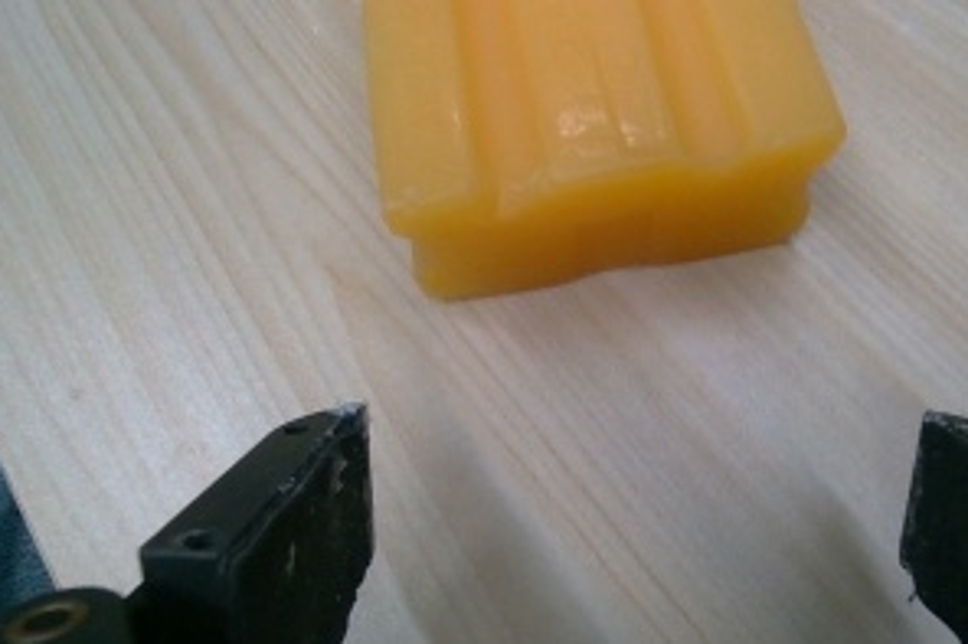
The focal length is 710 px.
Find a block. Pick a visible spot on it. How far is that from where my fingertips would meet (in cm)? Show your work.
Where the fingertips would meet: pixel (624, 433), depth ≈ 11.2 cm
Block: pixel (596, 122), depth ≈ 11.1 cm
Ahead = object depth - fingertip depth = 11.1 - 11.2 = -0.1 cm
Right of the fingertips ≈ -0.4 cm
Down from the fingertips ≈ -4.9 cm
Distance = sqrt(ahead^2 + right^2 + down^2) = sqrt((-0.1)^2 + (-0.4)^2 + (-4.9)^2) = 4.9 cm
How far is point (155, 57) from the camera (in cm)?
16.1
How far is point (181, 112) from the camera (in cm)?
15.6
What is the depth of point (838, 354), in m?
0.13
